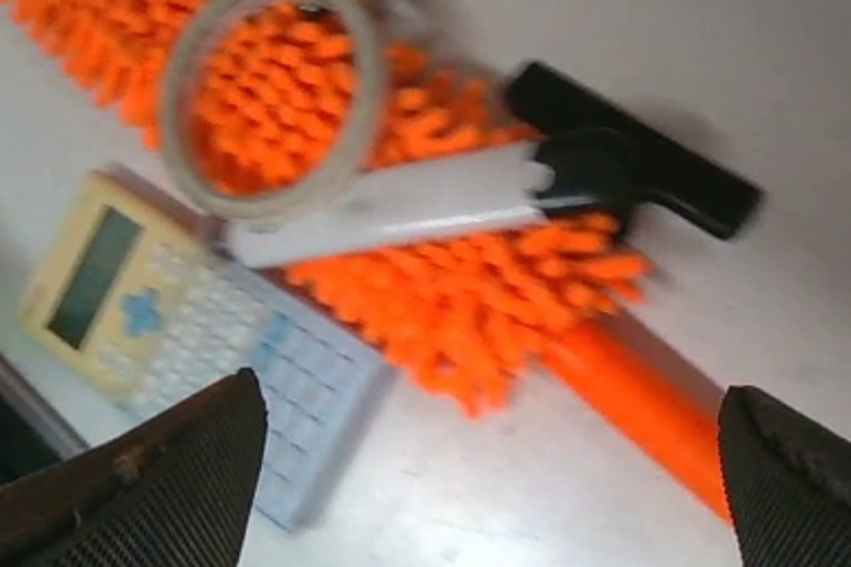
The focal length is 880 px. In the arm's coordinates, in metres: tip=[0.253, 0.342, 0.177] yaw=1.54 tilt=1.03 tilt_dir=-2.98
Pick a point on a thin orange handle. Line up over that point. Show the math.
Thin orange handle: pixel (599, 366)
Spot straight below the gripper: (626, 405)
Offset right in the picture: about -0.008 m
Offset up in the picture: about 0.013 m
Picture right, in the arm's axes = (cos(yaw), sin(yaw)) = (cos(1.54), sin(1.54)) = (0.031, 1.000)
Picture up, in the arm's axes = (-sin(yaw), cos(yaw)) = (-1.000, 0.031)
Move = offset right * picture right + offset up * picture up = -0.008 * (0.031, 1.000) + 0.013 * (-1.000, 0.031) = (-0.013, -0.008) m
Target = tip + move = (0.253, 0.342) + (-0.013, -0.008) = (0.240, 0.334) m
Distance to move = sqrt((-0.013)^2 + (-0.008)^2) = 0.015 m
Lined up before moving (within 0.02 m)? 0.015 < 0.02, so yes
